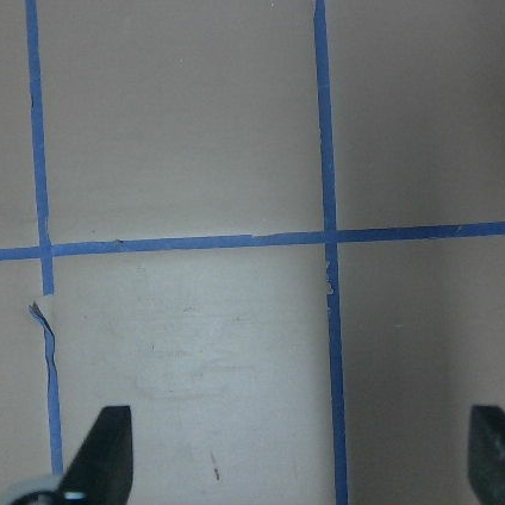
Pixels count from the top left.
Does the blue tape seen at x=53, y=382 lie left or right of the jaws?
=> Relative to the end effector, the blue tape seen at x=53, y=382 falls on the left.
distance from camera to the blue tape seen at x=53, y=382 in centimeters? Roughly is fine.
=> The blue tape seen at x=53, y=382 is at a depth of 47 centimetres.
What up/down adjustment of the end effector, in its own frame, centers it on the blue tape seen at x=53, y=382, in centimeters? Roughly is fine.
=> In the tool frame, the vertical correction needed to align with the blue tape seen at x=53, y=382 is 11 centimetres down.
